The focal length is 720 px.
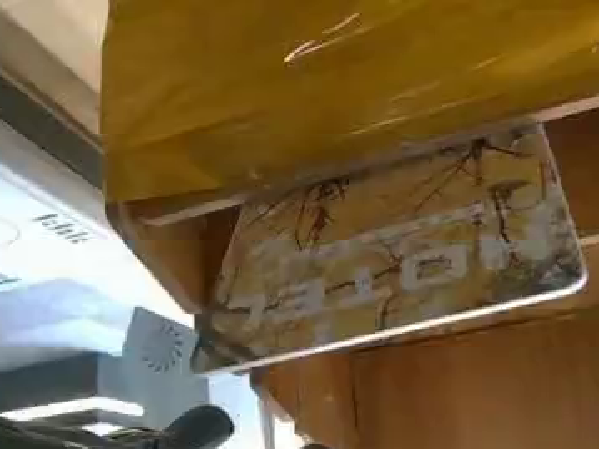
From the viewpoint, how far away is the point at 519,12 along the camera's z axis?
119 mm

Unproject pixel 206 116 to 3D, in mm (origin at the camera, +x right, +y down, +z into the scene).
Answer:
(-18, -20, 140)

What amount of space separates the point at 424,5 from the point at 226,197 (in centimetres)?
4.9

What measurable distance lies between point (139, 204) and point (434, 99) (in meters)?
0.060

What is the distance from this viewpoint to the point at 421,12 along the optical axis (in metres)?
0.127

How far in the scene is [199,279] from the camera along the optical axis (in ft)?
0.525

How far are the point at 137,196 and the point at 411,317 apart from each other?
0.069 meters

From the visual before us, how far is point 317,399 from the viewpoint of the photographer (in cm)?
21.1

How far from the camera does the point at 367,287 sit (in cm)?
10.4

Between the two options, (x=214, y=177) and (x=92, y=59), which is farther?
(x=92, y=59)

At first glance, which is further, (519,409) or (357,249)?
(519,409)

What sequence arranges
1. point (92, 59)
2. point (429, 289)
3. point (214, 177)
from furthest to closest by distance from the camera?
1. point (92, 59)
2. point (214, 177)
3. point (429, 289)

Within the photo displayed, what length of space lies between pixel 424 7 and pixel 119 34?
0.214ft

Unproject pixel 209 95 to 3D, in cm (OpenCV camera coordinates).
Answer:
(-1.7, -2.4, 14.1)

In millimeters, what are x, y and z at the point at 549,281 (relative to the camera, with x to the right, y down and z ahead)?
(31, 7, 89)

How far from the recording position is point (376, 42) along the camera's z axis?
13.0cm

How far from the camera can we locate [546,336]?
0.738ft

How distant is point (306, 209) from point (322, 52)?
2.9 cm

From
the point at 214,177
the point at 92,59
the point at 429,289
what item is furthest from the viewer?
the point at 92,59

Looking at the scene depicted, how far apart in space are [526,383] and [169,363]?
116.2 cm

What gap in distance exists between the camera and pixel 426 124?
123 mm

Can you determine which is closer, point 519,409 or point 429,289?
point 429,289

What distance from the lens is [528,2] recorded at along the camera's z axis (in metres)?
0.119
